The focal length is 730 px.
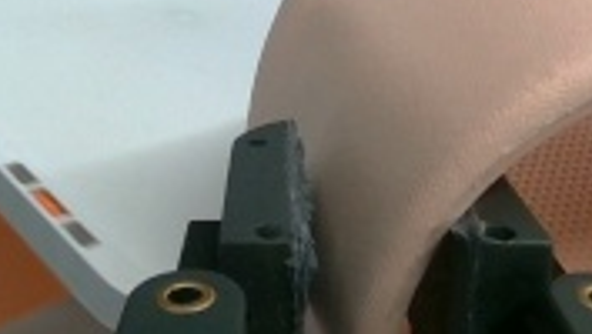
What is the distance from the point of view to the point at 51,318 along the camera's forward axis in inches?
14.04

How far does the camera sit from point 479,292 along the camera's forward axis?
7.4 cm

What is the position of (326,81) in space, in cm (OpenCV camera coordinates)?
(0.4, -1.3, 10.6)

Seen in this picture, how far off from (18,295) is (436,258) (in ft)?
0.525

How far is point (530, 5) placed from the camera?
0.084 m

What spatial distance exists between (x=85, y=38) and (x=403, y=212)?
20.9 centimetres

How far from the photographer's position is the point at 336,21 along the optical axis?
11.5 cm

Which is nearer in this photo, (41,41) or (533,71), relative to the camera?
(533,71)

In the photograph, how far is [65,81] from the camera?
0.232 metres

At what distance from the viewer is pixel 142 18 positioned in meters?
0.289

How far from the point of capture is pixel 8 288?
0.681 ft

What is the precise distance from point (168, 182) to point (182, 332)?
0.469ft

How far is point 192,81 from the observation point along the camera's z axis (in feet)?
0.847

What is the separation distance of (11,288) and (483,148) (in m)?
0.169

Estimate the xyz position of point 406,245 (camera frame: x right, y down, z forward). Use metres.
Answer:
(0.012, 0.008, 0.077)

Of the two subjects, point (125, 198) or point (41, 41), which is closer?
point (125, 198)

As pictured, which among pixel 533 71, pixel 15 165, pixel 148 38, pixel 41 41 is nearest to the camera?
pixel 533 71

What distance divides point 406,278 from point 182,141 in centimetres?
15.6

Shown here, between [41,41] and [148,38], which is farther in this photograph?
[148,38]

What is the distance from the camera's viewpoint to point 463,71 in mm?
82

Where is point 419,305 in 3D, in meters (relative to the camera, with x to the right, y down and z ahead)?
(0.014, 0.016, 0.084)

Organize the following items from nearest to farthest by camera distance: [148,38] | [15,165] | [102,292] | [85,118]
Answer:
[102,292] → [15,165] → [85,118] → [148,38]
